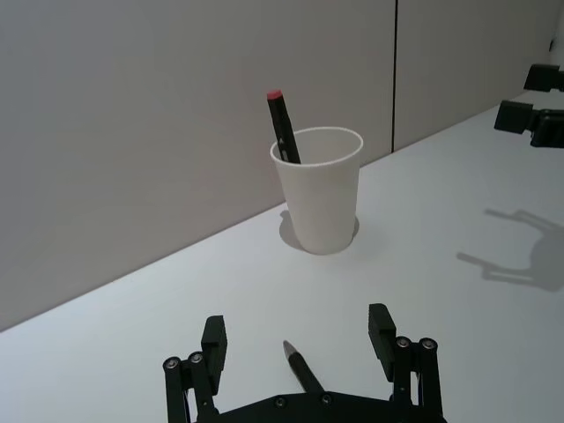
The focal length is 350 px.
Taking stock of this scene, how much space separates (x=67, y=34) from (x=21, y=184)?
133 millimetres

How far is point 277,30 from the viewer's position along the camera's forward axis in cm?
36.6

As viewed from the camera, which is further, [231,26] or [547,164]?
[547,164]

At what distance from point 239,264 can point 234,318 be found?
7.2 centimetres

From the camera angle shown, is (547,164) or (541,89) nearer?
(541,89)

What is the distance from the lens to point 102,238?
1.173 ft

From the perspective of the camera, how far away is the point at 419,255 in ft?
1.18

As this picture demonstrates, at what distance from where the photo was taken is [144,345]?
1.009 feet

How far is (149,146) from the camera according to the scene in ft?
1.13

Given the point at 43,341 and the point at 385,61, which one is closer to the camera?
the point at 43,341

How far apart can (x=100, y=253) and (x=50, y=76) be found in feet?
0.58

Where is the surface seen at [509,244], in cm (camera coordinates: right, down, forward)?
(23.2, 3.9, 35.3)

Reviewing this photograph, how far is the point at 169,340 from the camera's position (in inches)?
12.19

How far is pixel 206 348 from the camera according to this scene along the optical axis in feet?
0.54

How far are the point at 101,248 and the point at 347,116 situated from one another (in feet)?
1.11

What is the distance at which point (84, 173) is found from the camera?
324 millimetres

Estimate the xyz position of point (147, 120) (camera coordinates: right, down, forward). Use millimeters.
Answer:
(-132, -84, 335)

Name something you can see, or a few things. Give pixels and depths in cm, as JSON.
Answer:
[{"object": "dark pen", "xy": [300, 368], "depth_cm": 25.8}]
